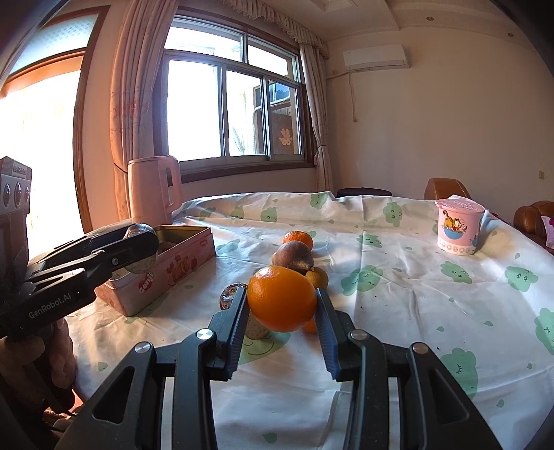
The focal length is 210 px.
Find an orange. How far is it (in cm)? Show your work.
Position in the image: (281, 297)
Endpoints: (257, 319), (304, 276)
Size in the image = √((304 - 257)² + (319 - 276)²) = 64 px
Actual size ≈ 3.2 cm
Depth = focal length × actual size / size in the image = 210 × 3.2 / 64 = 10.5 cm
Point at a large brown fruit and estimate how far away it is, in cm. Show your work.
Position in the image: (293, 255)
Endpoints: (278, 249), (313, 262)
Size in the image = √((313 - 278)² + (262 - 249)²) = 37 px
Actual size ≈ 4.4 cm
Depth = focal length × actual size / size in the image = 210 × 4.4 / 37 = 25.0 cm
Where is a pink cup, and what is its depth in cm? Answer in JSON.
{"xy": [460, 216], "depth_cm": 25.0}
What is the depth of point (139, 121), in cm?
86.4
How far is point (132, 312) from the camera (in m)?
0.191
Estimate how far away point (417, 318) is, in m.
0.163
